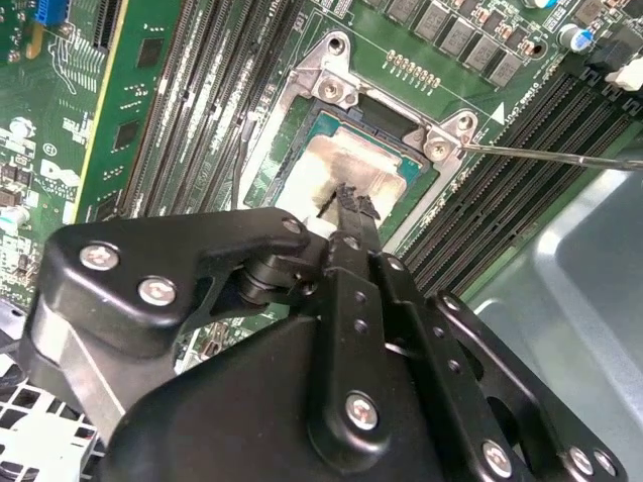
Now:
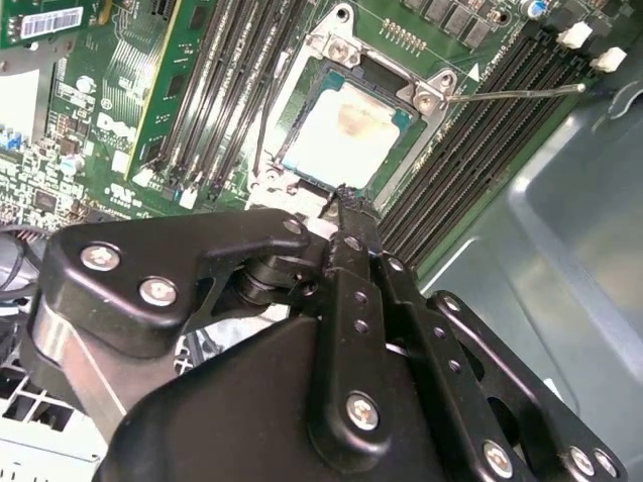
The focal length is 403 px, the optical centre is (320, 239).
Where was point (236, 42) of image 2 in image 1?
[204, 78]
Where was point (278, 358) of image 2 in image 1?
on the gripper
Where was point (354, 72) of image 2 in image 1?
[351, 114]
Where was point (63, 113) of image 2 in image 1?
[0, 161]
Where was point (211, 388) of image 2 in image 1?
on the gripper
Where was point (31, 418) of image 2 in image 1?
out of view
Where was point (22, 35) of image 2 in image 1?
out of view
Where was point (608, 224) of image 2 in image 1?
out of view
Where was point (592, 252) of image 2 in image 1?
out of view
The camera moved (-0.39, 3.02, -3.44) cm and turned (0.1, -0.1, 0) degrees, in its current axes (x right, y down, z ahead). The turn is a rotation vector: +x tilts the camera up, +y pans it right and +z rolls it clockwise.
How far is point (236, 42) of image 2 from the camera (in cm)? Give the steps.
Same point in image 1: (204, 78)
Lens distortion: small
Corrected for the turn = (204, 78) rotated by (-0.1, 0.1, 0) degrees = (205, 79)
Parallax in y = 79 - 42 = 37 px
Pixels from centre = 79 - 239 = -160 px
Depth = (focal length * move down - pixels from centre * move ahead) / parallax = (403 * 3.02 - (-160) * (-3.44)) / 37 = (1217.06 - 550.4) / 37 = 666.66 / 37 = 18.0 cm
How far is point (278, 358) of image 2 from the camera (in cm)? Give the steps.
Same point in image 1: it moves with the camera, so can't triangulate
Depth: about 7.3 cm
